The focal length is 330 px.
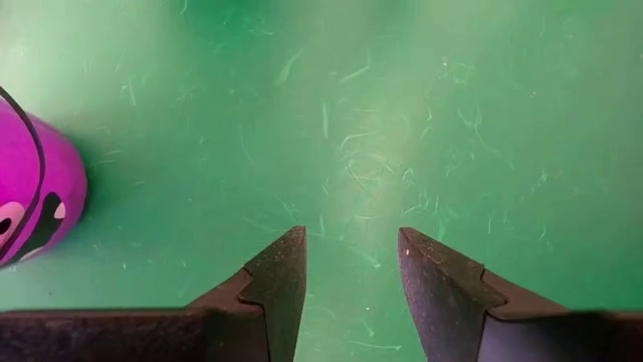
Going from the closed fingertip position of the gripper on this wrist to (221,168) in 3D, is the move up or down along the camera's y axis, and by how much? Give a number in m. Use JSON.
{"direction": "up", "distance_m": 0.033}

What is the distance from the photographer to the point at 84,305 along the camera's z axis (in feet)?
0.885

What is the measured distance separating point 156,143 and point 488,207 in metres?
0.305

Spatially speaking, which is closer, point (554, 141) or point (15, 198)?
point (15, 198)

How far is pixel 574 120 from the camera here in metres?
0.313

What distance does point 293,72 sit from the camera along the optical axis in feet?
0.976

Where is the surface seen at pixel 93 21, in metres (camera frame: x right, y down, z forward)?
(-0.207, -0.146, 0.289)

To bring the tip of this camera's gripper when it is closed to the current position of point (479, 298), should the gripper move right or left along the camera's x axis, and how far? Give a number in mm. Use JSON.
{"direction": "right", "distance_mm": 20}

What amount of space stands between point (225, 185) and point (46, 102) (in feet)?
0.561

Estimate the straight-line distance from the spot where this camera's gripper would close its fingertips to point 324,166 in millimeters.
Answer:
187

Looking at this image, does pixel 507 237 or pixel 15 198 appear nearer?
pixel 15 198

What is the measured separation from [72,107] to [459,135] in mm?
347

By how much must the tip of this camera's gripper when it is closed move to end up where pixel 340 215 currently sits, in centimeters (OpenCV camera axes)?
(0.4, 0.9, 18.0)

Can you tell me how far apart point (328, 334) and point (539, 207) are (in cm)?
22.7

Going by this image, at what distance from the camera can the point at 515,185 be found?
0.303 m

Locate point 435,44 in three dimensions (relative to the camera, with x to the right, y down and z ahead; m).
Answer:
(0.106, -0.133, 0.309)

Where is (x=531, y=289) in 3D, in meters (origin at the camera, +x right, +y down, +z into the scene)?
(0.191, 0.096, 0.297)

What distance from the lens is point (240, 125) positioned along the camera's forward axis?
0.953 feet

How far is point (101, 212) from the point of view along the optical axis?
276 millimetres

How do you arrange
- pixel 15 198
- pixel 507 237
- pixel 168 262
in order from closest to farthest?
pixel 15 198 → pixel 168 262 → pixel 507 237

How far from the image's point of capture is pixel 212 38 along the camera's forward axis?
0.295 metres

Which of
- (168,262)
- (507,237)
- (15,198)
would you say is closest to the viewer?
(15,198)

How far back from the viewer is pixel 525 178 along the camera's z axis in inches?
12.00

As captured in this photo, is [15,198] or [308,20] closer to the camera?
[15,198]

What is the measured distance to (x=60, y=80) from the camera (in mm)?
282

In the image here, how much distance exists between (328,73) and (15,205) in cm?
24.1

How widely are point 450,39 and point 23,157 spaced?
341 millimetres
